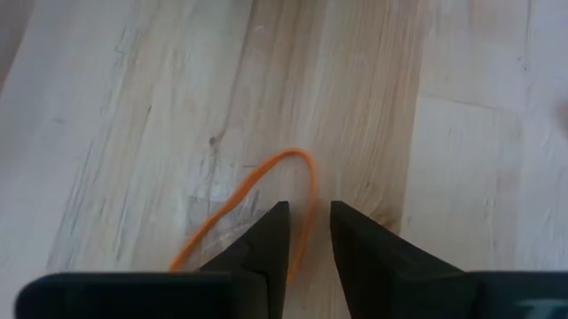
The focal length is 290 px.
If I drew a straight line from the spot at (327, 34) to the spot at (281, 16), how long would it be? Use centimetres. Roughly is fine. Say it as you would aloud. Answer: two centimetres
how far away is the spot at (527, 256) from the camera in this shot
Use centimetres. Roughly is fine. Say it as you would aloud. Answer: eleven centimetres
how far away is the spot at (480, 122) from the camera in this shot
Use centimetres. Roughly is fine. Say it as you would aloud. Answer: twelve centimetres
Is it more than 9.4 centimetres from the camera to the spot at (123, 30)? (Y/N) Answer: Y
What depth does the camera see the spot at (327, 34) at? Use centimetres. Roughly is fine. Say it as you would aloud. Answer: twelve centimetres
